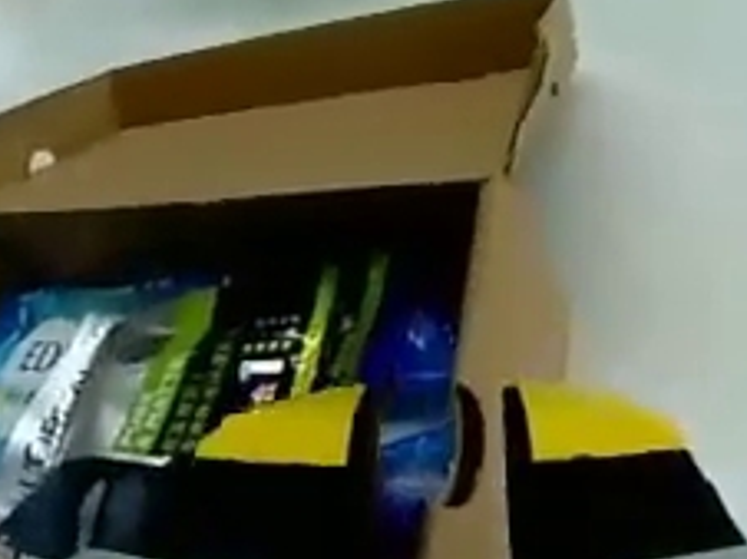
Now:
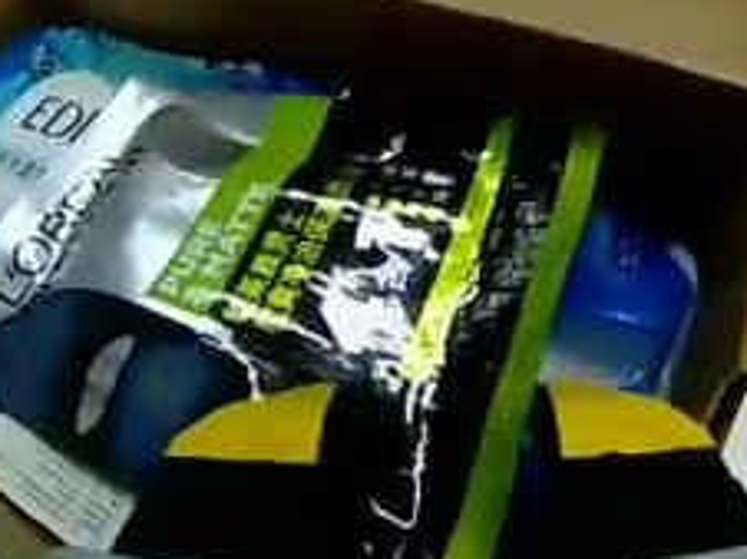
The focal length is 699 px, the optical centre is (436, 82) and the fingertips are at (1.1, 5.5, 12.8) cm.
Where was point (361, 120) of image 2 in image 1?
[238, 295]
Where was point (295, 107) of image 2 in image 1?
[196, 299]
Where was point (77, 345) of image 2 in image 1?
[72, 497]
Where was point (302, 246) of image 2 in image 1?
[206, 391]
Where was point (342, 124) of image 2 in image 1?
[226, 302]
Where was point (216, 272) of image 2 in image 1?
[153, 424]
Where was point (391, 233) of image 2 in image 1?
[260, 365]
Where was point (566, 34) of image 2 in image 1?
[345, 188]
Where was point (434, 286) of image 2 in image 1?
[292, 389]
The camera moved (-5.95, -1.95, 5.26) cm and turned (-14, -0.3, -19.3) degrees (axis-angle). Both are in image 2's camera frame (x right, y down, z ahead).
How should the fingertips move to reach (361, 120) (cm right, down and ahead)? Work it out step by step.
Same point in image 1: (238, 295)
Lens distortion: too large to triangulate
Depth: about 18.7 cm
Right of the camera = (x - centre x) * depth / focal length = (361 - 436) * 18.7 / 699 = -2.0 cm
Down from the camera = (y - centre y) * depth / focal length = (120 - 82) * 18.7 / 699 = 1.0 cm
From the fingertips = (right, down, depth) - fingertips = (-2.0, 1.0, 18.7) - (1.1, 5.5, 12.8) = (-3.1, -4.5, 5.9) cm
Between the fingers? no
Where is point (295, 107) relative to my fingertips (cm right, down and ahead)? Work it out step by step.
Same point in image 1: (196, 299)
Lens distortion: too large to triangulate
Depth: about 19.6 cm
Right of the camera = (x - centre x) * depth / focal length = (295 - 436) * 19.6 / 699 = -4.0 cm
Down from the camera = (y - centre y) * depth / focal length = (107 - 82) * 19.6 / 699 = 0.7 cm
From the fingertips = (right, down, depth) - fingertips = (-4.0, 0.7, 19.6) - (1.1, 5.5, 12.8) = (-5.1, -4.8, 6.8) cm
Between the fingers? no
